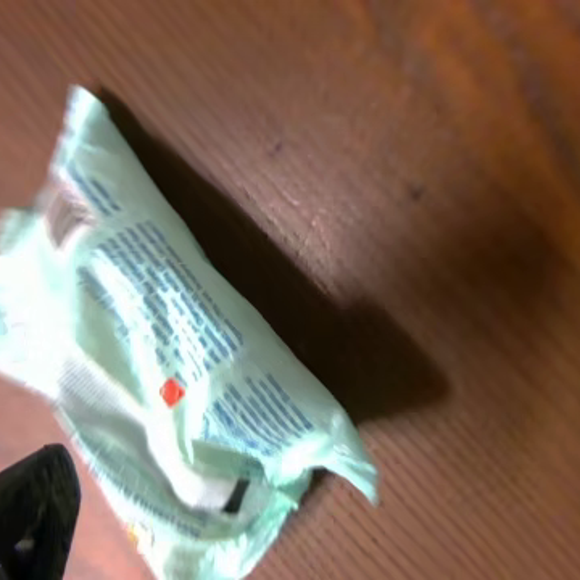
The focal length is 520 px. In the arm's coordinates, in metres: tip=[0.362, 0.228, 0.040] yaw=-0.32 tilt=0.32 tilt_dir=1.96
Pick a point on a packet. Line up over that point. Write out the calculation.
Packet: pixel (105, 319)
Going straight down, the gripper lands at: (355, 412)
Error right in the picture: about -0.060 m
Error up in the picture: about 0.021 m
Picture right, in the arm's axes = (cos(yaw), sin(yaw)) = (cos(-0.32), sin(-0.32)) = (0.949, -0.315)
Picture up, in the arm's axes = (-sin(yaw), cos(yaw)) = (0.315, 0.949)
Move = error right * picture right + error up * picture up = -0.060 * (0.949, -0.315) + 0.021 * (0.315, 0.949) = (-0.050, 0.039) m
Target = tip + move = (0.362, 0.228) + (-0.050, 0.039) = (0.312, 0.267) m
Length of the move = sqrt((-0.050)^2 + 0.039^2) = 0.063 m
Lined up already (within 0.02 m)? 0.063 >= 0.02, so no
